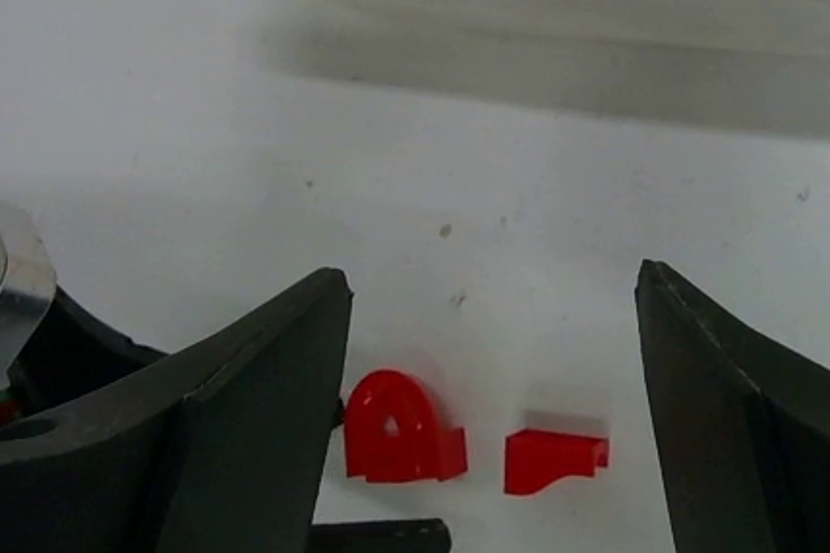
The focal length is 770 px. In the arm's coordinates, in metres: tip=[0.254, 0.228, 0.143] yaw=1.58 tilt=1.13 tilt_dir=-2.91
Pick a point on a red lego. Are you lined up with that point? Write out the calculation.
Red lego: at (401, 439)
Where the gripper would land, going straight down: (657, 306)
Offset right in the image ~ -0.092 m
Offset up in the image ~ -0.045 m
Image right, in the arm's axes = (cos(yaw), sin(yaw)) = (cos(1.58), sin(1.58)) = (-0.009, 1.000)
Image up, in the arm's axes = (-sin(yaw), cos(yaw)) = (-1.000, -0.009)
Move = offset right * image right + offset up * image up = -0.092 * (-0.009, 1.000) + (-0.045) * (-1.000, -0.009) = (0.046, -0.092) m
New position = tip + move = (0.254, 0.228) + (0.046, -0.092) = (0.300, 0.136) m
Length of the move = sqrt(0.046**2 + (-0.092)**2) = 0.103 m
Lined up (within 0.02 m)? 0.103 >= 0.02, so no
